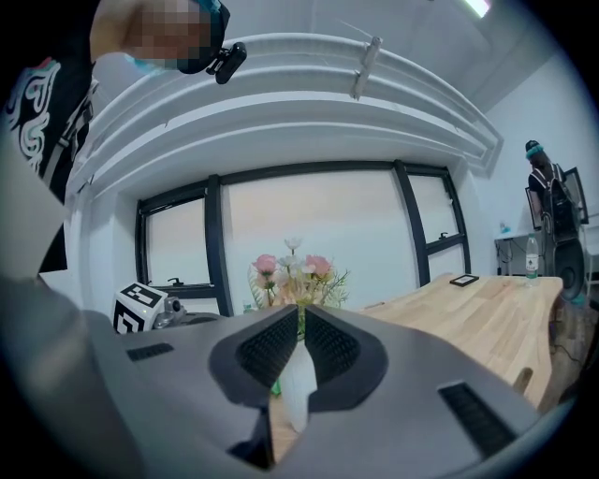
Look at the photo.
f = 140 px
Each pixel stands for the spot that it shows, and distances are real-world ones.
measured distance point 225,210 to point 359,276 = 121.3 centimeters
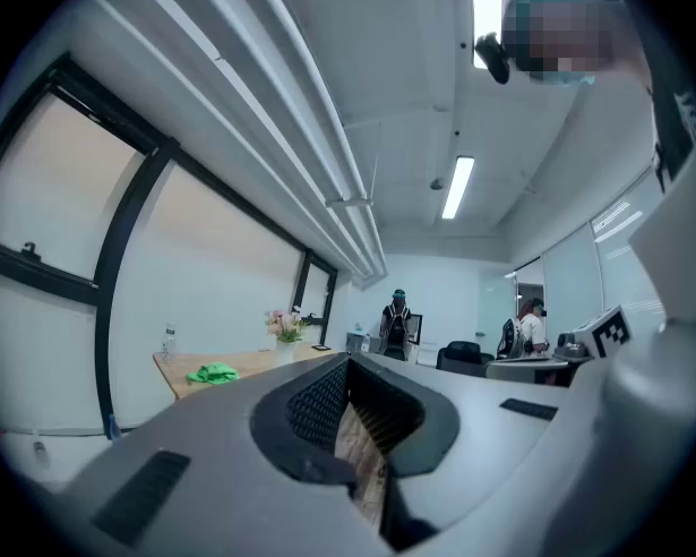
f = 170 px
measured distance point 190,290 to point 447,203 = 316.3 centimeters
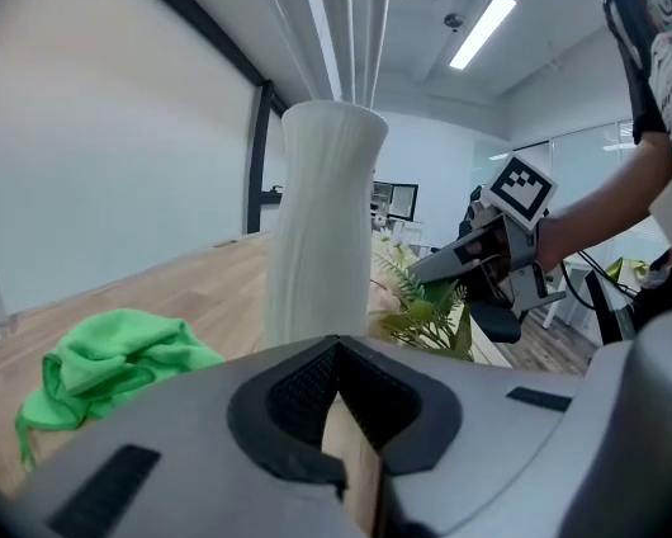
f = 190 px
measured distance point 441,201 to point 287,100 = 278.6 centimeters
